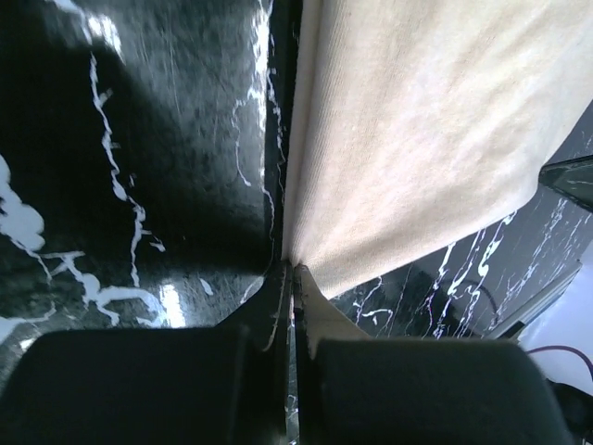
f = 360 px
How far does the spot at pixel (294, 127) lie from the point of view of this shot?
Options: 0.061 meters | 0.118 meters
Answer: 0.118 meters
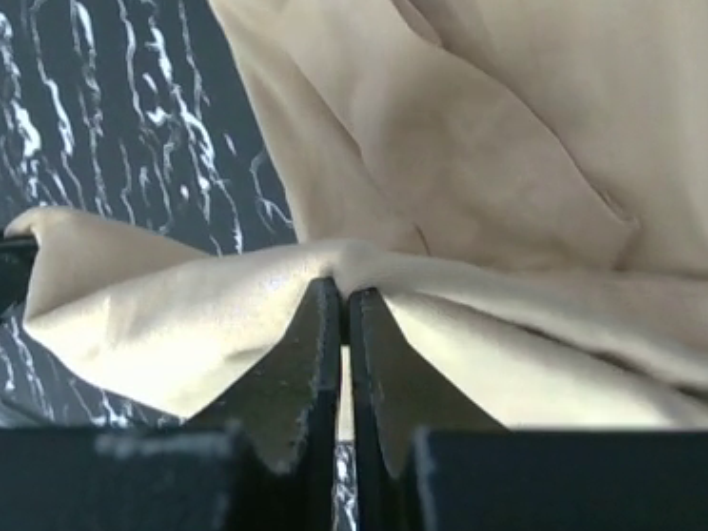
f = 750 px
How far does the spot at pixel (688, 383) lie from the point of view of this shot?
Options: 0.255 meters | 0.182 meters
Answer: 0.255 meters
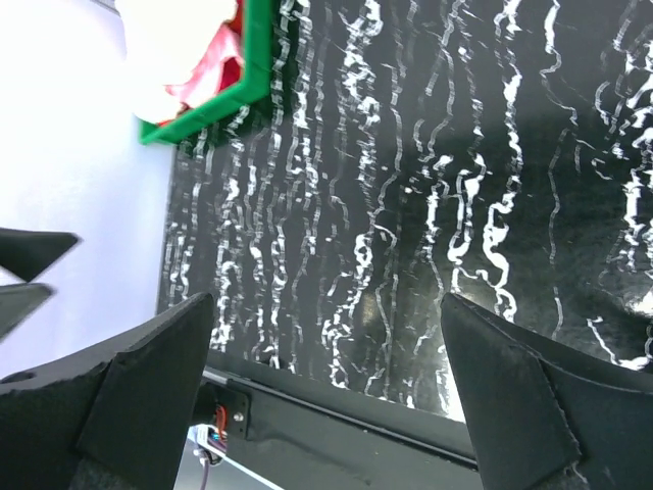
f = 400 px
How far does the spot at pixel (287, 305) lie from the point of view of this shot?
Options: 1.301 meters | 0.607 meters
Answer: 0.607 meters
